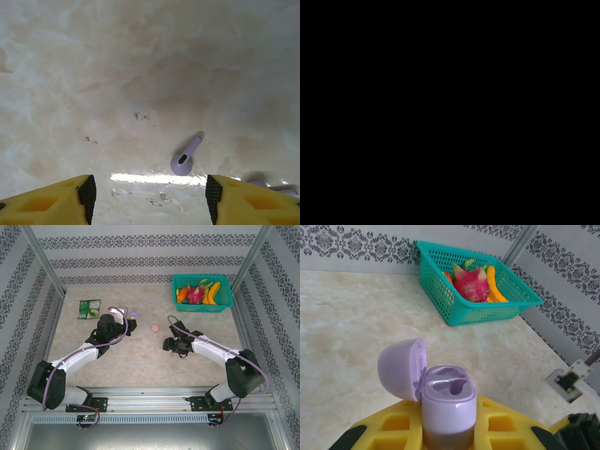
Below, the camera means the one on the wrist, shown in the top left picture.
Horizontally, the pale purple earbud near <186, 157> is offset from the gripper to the right.
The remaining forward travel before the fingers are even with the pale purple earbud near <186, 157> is 3 centimetres.
